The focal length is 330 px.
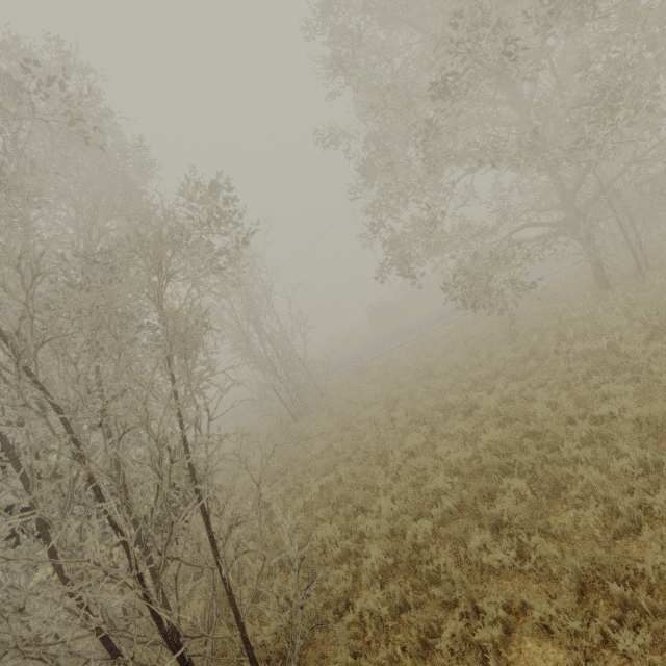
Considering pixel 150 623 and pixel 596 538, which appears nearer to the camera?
pixel 150 623

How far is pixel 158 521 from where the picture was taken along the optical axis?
7078 millimetres

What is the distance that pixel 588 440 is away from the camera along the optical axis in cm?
663

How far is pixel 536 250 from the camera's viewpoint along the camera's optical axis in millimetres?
15414

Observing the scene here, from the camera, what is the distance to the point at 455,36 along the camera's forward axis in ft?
40.5

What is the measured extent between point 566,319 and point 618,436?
665 centimetres

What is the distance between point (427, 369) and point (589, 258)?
694 cm

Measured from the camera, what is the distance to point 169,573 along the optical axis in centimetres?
925

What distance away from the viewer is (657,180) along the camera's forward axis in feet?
36.9

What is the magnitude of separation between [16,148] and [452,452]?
1270 centimetres

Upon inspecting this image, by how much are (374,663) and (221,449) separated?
1679 centimetres

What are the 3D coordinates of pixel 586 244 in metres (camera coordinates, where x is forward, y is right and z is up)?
(11.53, 8.77, 3.08)

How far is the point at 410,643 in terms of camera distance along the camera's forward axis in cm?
452

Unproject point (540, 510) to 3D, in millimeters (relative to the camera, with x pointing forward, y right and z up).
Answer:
(5719, 3565, -3047)

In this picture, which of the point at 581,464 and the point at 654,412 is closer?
the point at 654,412

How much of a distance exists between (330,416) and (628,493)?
11209 mm

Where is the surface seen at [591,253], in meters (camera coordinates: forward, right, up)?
(12.38, 9.61, 2.96)

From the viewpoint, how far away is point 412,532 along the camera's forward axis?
21.1 ft

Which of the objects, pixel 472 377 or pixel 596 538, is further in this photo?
pixel 472 377

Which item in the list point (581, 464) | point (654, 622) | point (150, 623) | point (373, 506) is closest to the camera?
point (654, 622)

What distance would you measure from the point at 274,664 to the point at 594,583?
194 inches

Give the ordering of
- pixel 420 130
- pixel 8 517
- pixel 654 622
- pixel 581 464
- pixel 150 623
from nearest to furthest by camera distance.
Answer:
pixel 654 622
pixel 150 623
pixel 8 517
pixel 581 464
pixel 420 130

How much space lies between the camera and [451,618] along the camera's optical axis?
4.94 meters
